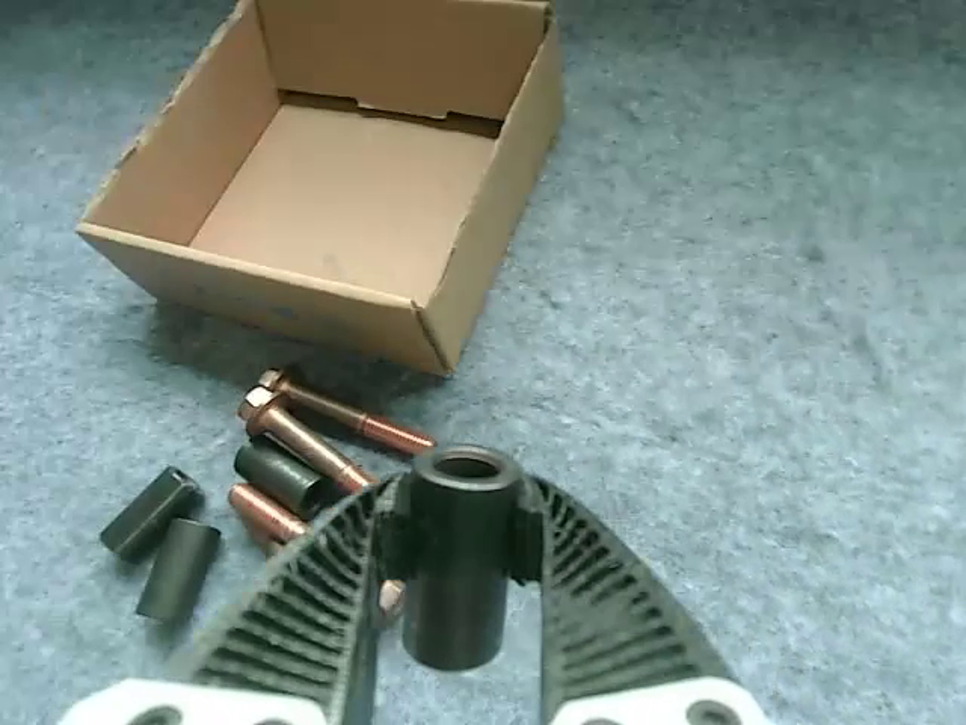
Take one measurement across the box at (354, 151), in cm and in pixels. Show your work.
Physical size ~ 16.1 cm
Edge pixels: (171, 98), (525, 201)
Size in the image = sqrt((525 - 171)**2 + (201 - 98)**2) = 369 px
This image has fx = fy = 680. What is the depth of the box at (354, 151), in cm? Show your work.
Distance = focal length * physical size / size in the image = 680 * 16.1 / 369 = 29.7 cm
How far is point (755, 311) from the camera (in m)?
0.26
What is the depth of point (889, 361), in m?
0.24
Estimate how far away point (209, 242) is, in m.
0.32
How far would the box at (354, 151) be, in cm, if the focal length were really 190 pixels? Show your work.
Distance = focal length * physical size / size in the image = 190 * 16.1 / 369 = 8.3 cm
